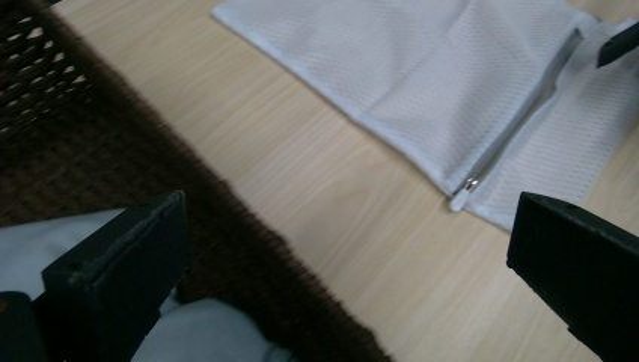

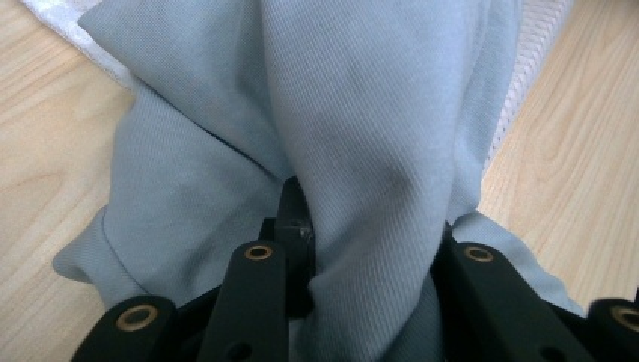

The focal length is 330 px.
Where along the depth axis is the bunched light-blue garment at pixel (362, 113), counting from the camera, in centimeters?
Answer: 7.3
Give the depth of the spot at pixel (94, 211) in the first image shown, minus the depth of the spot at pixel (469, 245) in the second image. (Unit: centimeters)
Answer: 16.8
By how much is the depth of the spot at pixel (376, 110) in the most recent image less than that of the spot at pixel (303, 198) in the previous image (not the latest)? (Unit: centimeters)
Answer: 19.0
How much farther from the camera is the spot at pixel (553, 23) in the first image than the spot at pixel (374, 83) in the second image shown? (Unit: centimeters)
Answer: 28.1
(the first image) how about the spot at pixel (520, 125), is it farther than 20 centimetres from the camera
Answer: Yep.
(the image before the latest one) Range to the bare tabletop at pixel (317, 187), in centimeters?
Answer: 26.7
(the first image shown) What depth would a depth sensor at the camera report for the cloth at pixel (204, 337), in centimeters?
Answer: 18.8
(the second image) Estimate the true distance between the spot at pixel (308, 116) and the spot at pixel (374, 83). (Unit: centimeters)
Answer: 1.7
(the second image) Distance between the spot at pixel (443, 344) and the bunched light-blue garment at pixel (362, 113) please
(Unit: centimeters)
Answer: 5.2
